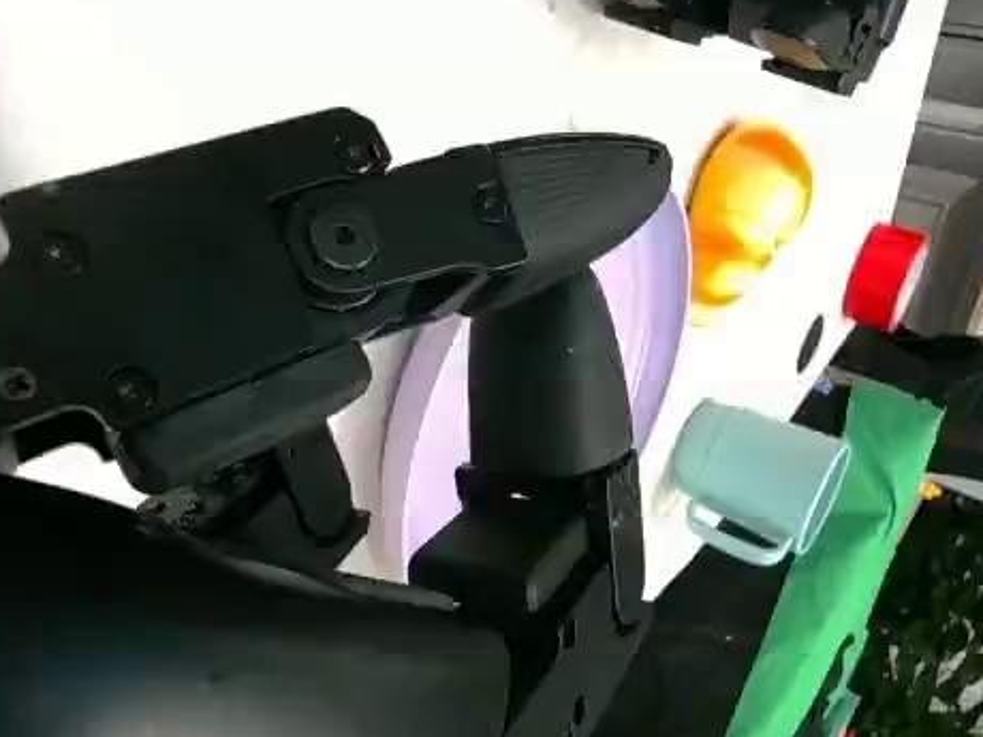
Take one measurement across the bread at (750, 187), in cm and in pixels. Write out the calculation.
True size ≈ 8.1 cm
Edge pixels: (750, 120), (750, 287)
Apparent size = 287 - 120 = 167 px
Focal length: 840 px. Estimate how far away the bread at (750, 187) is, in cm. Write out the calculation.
Depth = focal length × true size / apparent size = 840 × 8.1 / 167 = 40.7 cm
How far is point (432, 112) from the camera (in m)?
0.242
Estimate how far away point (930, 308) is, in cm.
206.1
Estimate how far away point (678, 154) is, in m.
0.387
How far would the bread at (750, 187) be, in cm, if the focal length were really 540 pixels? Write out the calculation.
Depth = focal length × true size / apparent size = 540 × 8.1 / 167 = 26.2 cm
